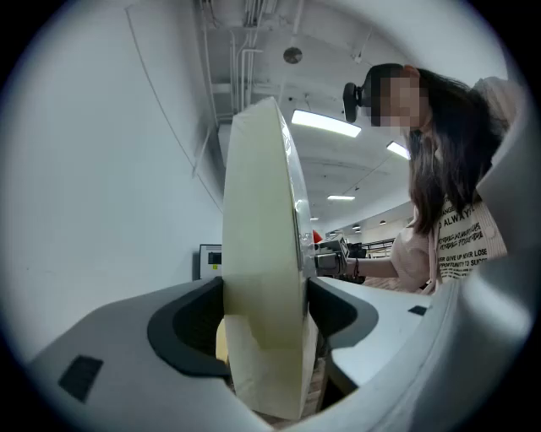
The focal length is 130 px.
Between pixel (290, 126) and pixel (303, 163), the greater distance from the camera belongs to pixel (303, 163).
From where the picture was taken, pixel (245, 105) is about 1.47m away.
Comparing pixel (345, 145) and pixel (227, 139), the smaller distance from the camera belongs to pixel (227, 139).
